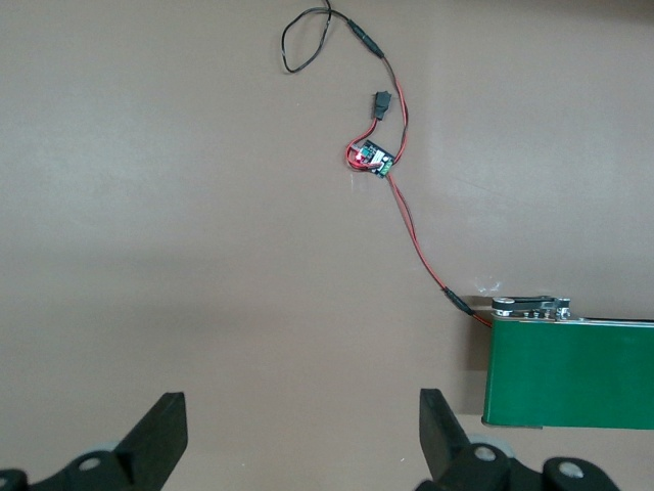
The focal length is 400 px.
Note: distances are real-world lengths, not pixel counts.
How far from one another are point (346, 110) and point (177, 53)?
25.0 cm

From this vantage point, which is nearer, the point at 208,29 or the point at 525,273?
the point at 208,29

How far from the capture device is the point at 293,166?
1.871ft

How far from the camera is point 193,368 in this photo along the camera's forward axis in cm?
59.7

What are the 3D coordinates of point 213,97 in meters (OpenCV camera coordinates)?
(-0.166, -0.215, 0.557)

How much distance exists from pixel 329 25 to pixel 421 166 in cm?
23.6

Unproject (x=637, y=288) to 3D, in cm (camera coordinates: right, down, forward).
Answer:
(47.2, 6.0, 60.3)

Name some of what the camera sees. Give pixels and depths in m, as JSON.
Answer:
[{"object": "small circuit board", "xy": [370, 158], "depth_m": 0.563}]

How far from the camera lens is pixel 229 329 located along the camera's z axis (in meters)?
0.593

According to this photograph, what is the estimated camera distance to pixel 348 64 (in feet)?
1.829

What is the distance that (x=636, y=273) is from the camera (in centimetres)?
60.0

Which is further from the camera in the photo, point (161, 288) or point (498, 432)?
point (498, 432)

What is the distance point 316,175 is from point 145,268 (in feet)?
0.935

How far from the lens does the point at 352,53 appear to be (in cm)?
55.6

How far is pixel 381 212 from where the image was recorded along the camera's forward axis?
58.1 cm

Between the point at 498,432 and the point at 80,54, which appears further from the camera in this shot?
the point at 498,432

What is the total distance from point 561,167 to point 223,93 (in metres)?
0.503

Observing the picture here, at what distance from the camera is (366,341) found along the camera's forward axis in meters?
0.600
